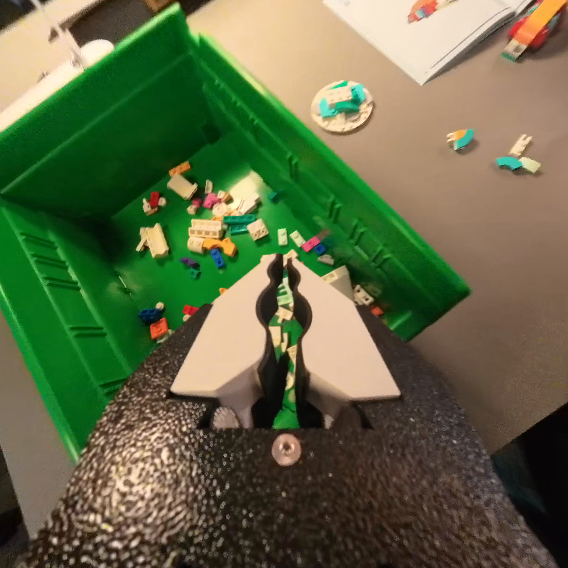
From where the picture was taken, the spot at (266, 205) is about 24.7 cm away.
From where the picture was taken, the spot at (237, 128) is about 21.8 cm away.
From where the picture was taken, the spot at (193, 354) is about 7.5 cm away.
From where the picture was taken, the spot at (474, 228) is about 22.2 cm away.
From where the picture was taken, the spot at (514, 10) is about 24.8 cm away.
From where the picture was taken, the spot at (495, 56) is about 25.2 cm away.
